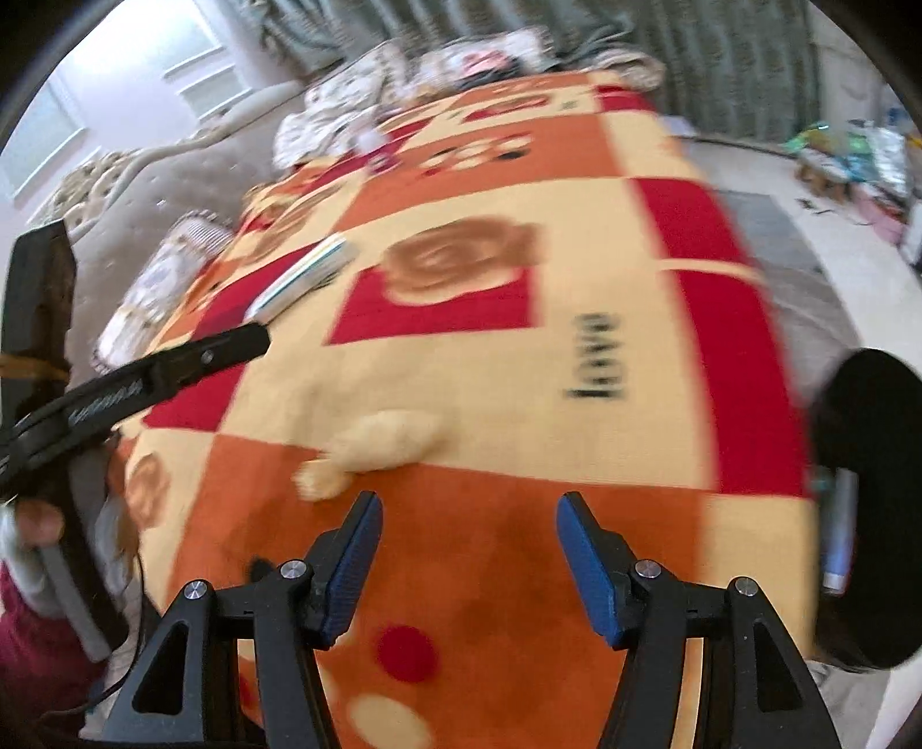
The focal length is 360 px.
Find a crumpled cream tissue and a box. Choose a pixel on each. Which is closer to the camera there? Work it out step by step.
Crumpled cream tissue: pixel (375, 453), depth: about 16.6 cm
Box: pixel (306, 277), depth: about 30.3 cm
Comparison: 16.6 < 30.3
Closer to the camera: crumpled cream tissue
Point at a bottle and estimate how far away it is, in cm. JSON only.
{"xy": [378, 153], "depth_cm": 41.2}
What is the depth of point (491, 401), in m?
0.18
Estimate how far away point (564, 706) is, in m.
0.10
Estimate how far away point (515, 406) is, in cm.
17.0
